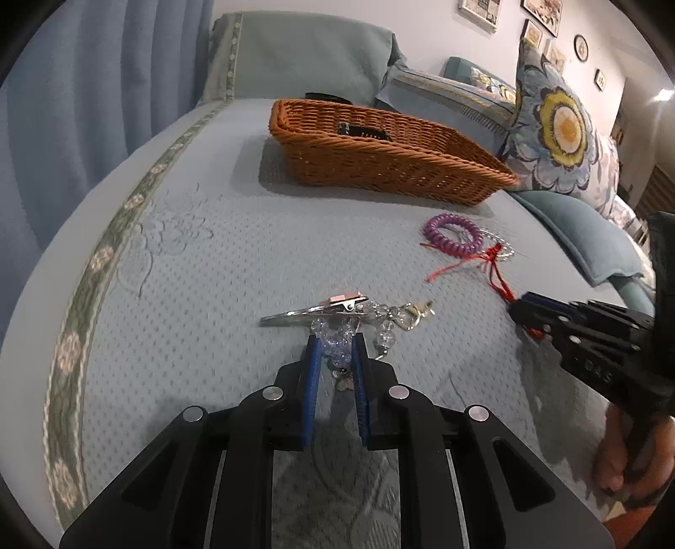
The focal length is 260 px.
Input: What's the distance to the point at (x=333, y=153) from the camera position?
Output: 202 mm
Input: Which sits in front relative to the camera, the point at (x=362, y=480) or the point at (x=512, y=239)?
Output: The point at (x=362, y=480)
Input: Measure how much further back the point at (x=306, y=90) is relative to the point at (x=178, y=412).
Output: 766 mm
Input: How far off is the point at (x=338, y=427) from whoever took this picture?
Output: 104 mm
Input: Please report the distance between the lens and the point at (x=263, y=69).
Output: 763 mm
Input: Estimate the distance that separates the point at (x=263, y=69) and the point at (x=338, y=427).
Output: 1167 mm
Input: Taking depth into account, what's the distance between the point at (x=362, y=480) and the point at (x=178, y=412)?
Output: 88 mm
Input: Length of the straight line joining the point at (x=512, y=239) and the point at (x=333, y=153)?
Output: 228 mm
